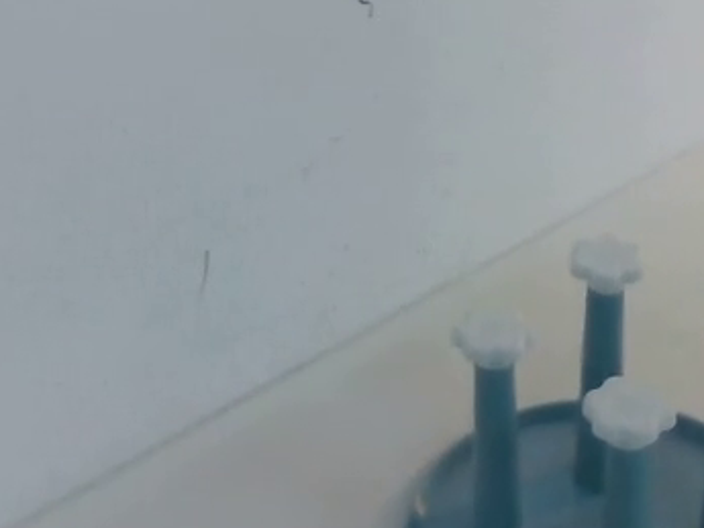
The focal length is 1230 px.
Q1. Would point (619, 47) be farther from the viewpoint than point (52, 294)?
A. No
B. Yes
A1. B.

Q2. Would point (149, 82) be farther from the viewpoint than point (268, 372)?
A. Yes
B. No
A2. B.

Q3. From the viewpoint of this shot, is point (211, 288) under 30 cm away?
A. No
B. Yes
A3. A.

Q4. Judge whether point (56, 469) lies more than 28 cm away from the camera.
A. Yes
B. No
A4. A.

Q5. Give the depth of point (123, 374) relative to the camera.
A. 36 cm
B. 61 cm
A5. B.

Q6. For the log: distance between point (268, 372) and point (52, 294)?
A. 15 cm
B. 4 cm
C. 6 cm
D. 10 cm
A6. A.

